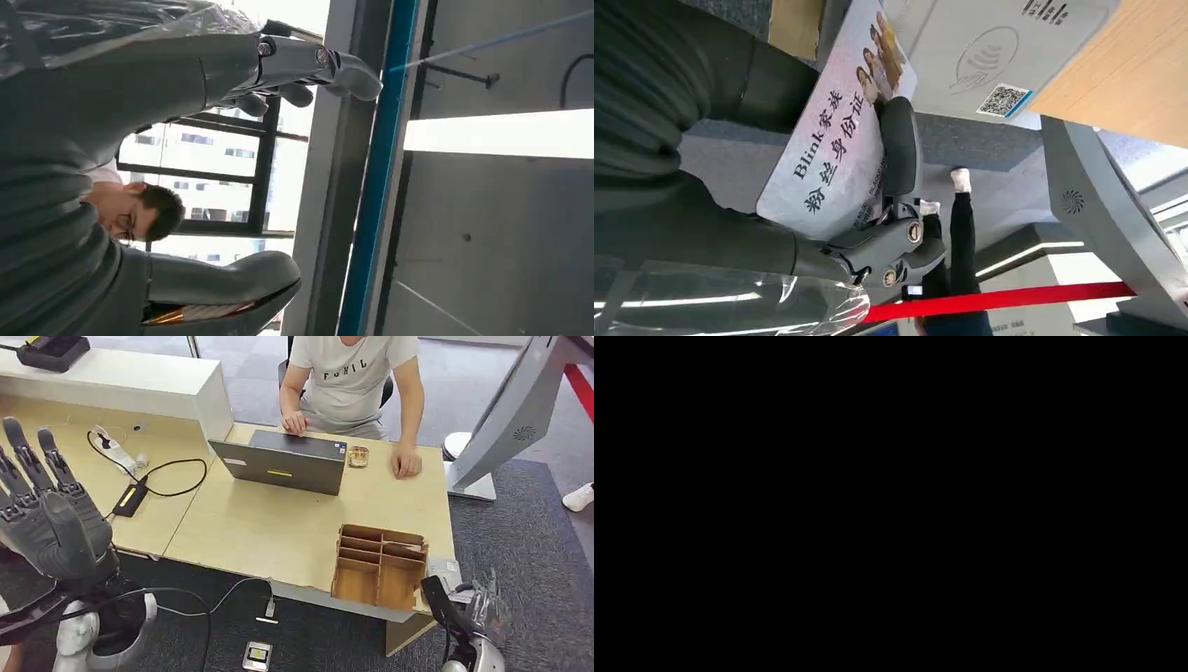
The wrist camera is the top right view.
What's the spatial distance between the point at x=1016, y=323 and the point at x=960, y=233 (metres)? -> 2.03 metres
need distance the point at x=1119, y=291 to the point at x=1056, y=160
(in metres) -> Straight line: 0.51 metres.
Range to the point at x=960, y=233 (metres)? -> It's about 1.75 metres away.
